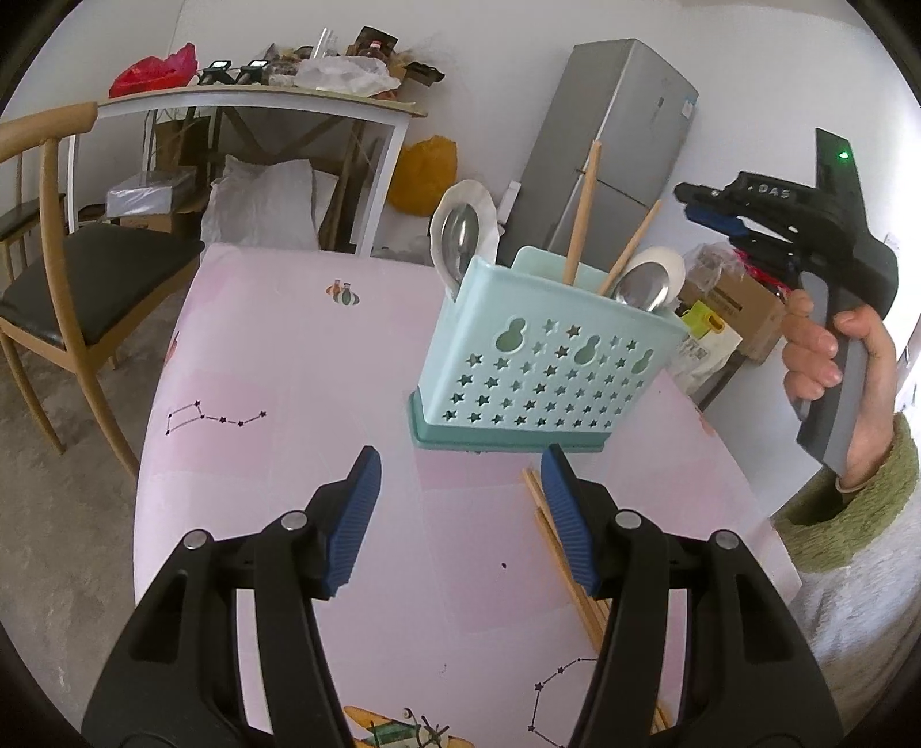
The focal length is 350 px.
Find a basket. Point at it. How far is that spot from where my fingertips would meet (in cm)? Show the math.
Where the fingertips would meet: pixel (462, 458), depth ≈ 13.1 cm
Basket: pixel (532, 362), depth ≈ 22.4 cm
Forward = object depth - fingertip depth = 22.4 - 13.1 = 9.3 cm
Right of the fingertips ≈ 4.5 cm
Down from the fingertips ≈ -3.7 cm
Total distance = sqrt(forward^2 + right^2 + down^2) = sqrt(9.3^2 + 4.5^2 + (-3.7)^2) = 11.0 cm
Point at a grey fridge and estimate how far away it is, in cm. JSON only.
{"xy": [619, 94], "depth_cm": 125.0}
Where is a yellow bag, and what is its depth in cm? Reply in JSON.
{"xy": [426, 167], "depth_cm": 150.6}
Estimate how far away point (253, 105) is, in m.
0.57
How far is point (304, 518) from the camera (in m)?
0.07
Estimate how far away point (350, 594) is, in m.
0.15
